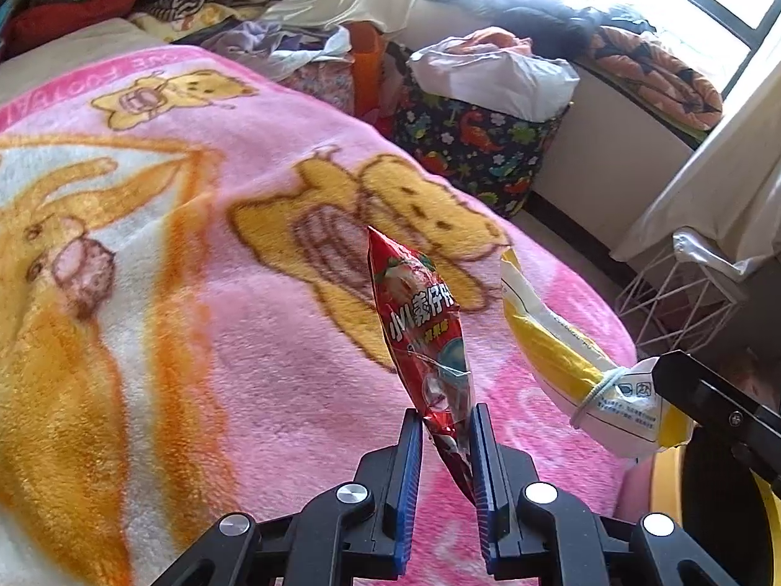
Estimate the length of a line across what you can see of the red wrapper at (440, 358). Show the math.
Physical size ≈ 2.3 cm
Opposite edges: (396, 370), (464, 353)
Size in pixels = sqrt((464 - 396)^2 + (370 - 353)^2) = 70 px
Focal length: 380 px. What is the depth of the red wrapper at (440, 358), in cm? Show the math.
Depth = focal length * physical size / size in pixels = 380 * 2.3 / 70 = 12.5 cm
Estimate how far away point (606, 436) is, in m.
0.142
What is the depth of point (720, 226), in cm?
100.4
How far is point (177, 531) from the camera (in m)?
0.113
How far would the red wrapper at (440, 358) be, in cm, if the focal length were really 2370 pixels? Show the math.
Depth = focal length * physical size / size in pixels = 2370 * 2.3 / 70 = 77.9 cm
